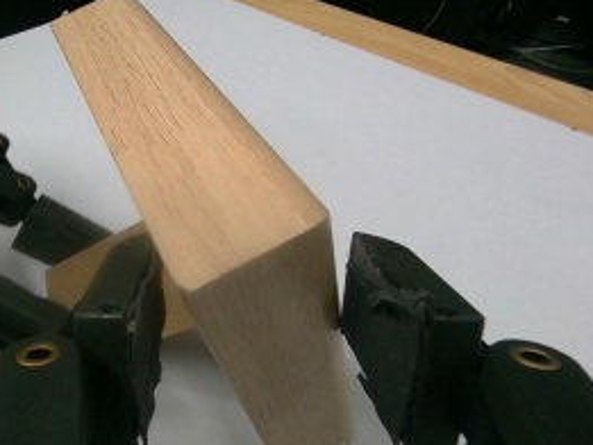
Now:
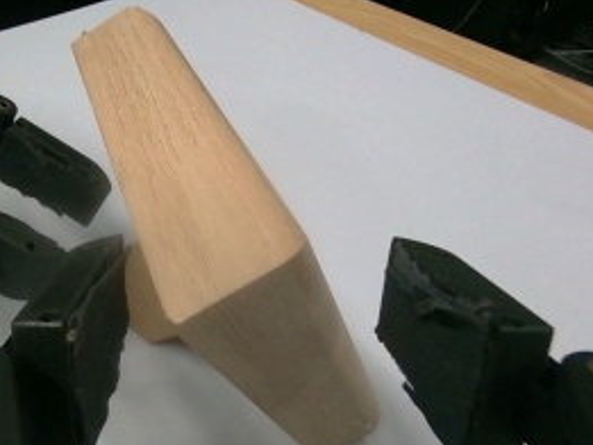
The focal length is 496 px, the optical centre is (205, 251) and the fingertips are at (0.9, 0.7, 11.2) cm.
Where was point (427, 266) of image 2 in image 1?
[379, 259]
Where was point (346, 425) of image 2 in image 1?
[323, 442]
